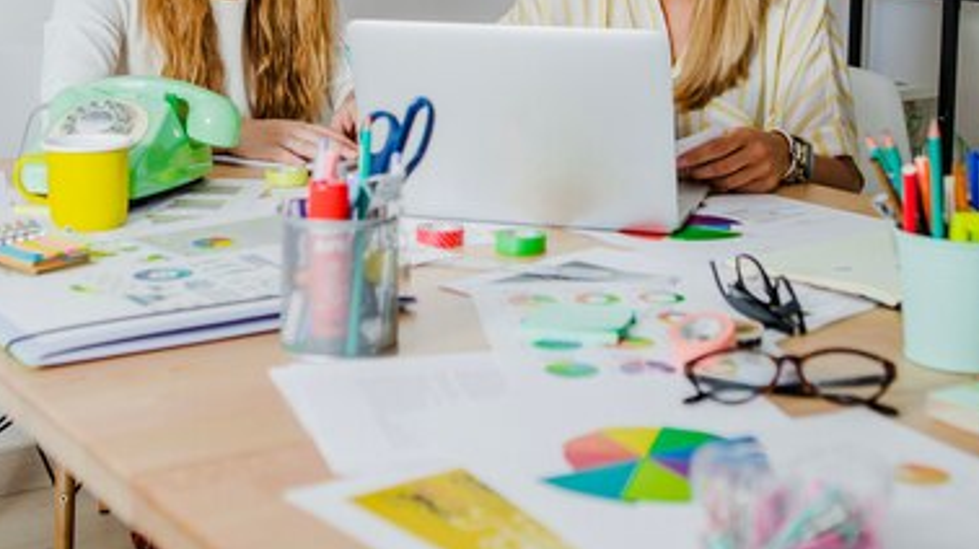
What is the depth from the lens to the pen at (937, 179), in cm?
106.5
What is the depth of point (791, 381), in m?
1.024
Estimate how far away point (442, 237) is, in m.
1.402
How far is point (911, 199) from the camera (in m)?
1.071
